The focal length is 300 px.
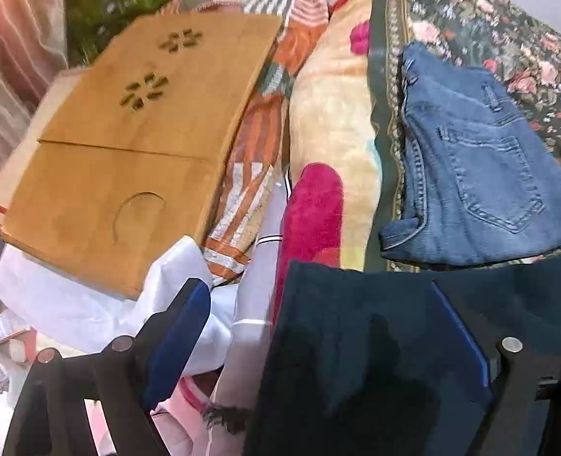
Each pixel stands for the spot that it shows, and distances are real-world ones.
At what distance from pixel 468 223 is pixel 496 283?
82 millimetres

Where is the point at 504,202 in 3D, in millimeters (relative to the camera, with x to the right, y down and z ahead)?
(228, -22, 245)

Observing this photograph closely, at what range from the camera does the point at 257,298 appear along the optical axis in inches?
10.00

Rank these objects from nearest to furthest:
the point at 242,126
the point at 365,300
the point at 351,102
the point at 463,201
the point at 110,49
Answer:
the point at 365,300, the point at 463,201, the point at 351,102, the point at 242,126, the point at 110,49

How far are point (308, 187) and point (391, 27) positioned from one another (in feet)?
1.046

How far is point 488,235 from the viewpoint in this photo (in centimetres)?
23.5

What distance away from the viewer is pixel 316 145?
0.275m

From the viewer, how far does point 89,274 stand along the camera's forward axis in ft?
0.886

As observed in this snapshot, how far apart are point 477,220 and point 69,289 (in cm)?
50.1

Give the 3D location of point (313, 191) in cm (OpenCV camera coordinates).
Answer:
(2.7, -3.0, 25.0)

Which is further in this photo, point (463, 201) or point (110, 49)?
point (110, 49)

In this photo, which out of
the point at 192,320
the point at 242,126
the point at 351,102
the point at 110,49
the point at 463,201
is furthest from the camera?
the point at 110,49

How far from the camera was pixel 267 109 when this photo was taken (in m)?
0.408

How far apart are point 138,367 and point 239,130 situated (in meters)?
0.342

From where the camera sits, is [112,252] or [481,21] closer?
[112,252]

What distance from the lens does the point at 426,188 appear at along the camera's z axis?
0.853ft

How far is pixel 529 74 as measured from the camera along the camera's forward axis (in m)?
0.326

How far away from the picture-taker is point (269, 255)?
0.273m

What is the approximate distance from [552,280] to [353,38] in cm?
42.0

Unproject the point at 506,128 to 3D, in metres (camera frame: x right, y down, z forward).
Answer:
(0.286, -0.123, 0.288)

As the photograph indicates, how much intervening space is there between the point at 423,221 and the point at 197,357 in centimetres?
23.5

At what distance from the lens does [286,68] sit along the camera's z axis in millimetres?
507

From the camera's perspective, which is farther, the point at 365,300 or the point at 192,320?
the point at 365,300
